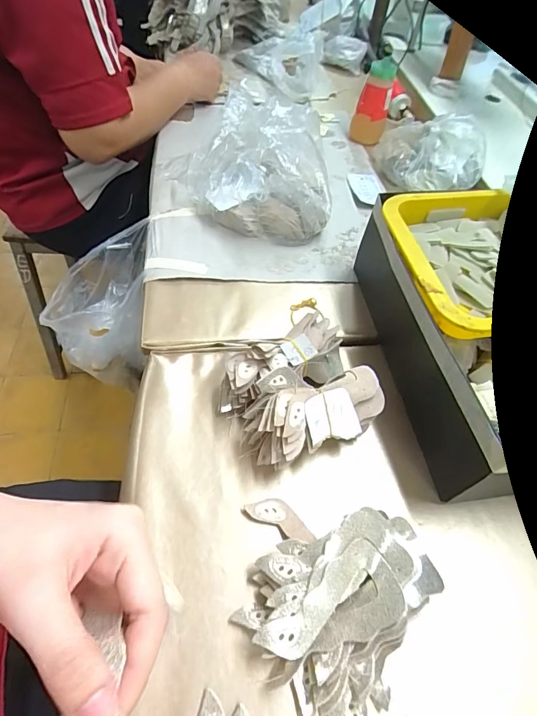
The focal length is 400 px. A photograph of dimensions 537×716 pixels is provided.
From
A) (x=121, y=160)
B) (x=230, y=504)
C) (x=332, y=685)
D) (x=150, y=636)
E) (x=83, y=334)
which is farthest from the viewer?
(x=121, y=160)

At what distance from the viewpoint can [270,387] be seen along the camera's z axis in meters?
0.37

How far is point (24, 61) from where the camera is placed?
1.789ft

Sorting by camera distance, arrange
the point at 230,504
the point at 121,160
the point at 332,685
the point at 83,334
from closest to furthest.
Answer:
the point at 332,685 → the point at 230,504 → the point at 83,334 → the point at 121,160

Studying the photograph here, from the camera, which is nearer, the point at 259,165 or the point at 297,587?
the point at 297,587

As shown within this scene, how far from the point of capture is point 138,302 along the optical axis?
1.908ft

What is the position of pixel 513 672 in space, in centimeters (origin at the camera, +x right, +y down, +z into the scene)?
(19.0, 24.3, 30.9)

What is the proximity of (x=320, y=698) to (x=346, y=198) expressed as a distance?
24.51 inches

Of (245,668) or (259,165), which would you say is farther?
(259,165)

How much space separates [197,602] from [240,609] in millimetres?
36

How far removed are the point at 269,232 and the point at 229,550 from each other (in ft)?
1.32

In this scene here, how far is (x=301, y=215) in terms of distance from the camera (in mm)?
525

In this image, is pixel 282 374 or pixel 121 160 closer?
pixel 282 374

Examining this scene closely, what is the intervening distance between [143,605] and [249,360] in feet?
0.84

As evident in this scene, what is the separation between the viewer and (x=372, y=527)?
335 mm

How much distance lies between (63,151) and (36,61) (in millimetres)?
134

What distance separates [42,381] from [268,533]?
3.828ft

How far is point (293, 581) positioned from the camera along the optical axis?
31.0 cm

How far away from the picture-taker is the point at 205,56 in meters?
0.71

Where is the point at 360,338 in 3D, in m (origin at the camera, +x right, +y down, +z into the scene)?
(0.113, -0.024, 0.489)

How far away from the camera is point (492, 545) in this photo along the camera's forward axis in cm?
35.9

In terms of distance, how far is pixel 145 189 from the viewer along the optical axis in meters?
0.87

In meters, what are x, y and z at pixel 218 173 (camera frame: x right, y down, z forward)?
(-0.070, -0.259, 0.561)
